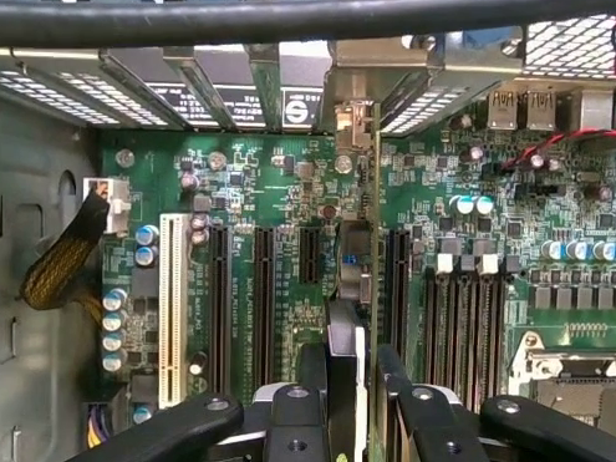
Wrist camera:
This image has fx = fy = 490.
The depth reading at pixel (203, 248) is 0.225 metres.
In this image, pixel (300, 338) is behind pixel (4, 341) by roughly 0.067 metres.
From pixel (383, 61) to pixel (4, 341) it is 0.150 metres.
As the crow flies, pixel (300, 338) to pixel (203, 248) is 0.062 metres.
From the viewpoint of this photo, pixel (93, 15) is 0.078 metres away.
